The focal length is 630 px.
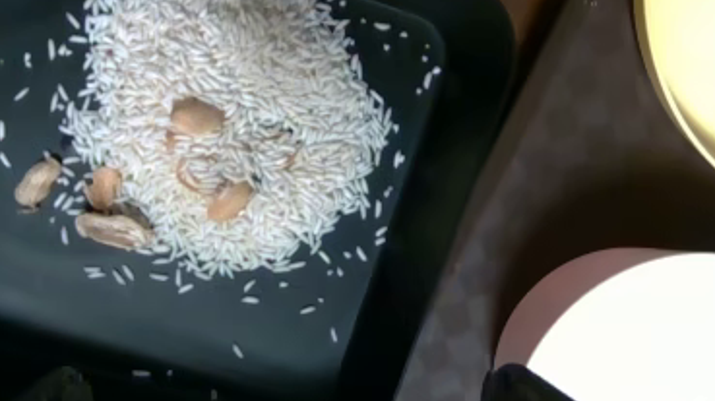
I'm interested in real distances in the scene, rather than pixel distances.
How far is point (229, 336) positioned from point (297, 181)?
0.225 feet

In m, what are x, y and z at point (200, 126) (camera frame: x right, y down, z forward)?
(-0.056, -0.026, 0.219)

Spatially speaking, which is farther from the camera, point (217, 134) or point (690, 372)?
point (690, 372)

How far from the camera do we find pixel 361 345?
0.255 metres

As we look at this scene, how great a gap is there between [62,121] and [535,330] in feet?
0.609

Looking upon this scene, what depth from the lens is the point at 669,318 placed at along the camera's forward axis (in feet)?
0.900

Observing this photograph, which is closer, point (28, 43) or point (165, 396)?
point (28, 43)

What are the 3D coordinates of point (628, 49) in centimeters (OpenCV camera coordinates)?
(10.3, -5.8, 25.1)

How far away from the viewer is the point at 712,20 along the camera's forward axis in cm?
25.2

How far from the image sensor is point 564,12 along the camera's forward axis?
0.244 m

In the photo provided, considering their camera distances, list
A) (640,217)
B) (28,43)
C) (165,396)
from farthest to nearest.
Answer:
1. (640,217)
2. (165,396)
3. (28,43)

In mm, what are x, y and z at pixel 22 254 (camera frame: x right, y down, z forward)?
(-128, 21, 227)

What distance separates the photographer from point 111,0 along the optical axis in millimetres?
214

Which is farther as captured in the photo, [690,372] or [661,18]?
[690,372]

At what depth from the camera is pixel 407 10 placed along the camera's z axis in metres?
0.233

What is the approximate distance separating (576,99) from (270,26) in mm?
121

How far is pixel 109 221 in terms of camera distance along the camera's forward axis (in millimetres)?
226

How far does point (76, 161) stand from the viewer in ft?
0.734

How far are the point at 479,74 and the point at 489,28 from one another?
1.8cm

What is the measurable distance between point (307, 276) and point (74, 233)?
91mm

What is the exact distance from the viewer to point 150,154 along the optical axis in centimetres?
22.2

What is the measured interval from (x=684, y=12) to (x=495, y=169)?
0.300ft

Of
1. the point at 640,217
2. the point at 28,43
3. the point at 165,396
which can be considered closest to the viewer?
the point at 28,43
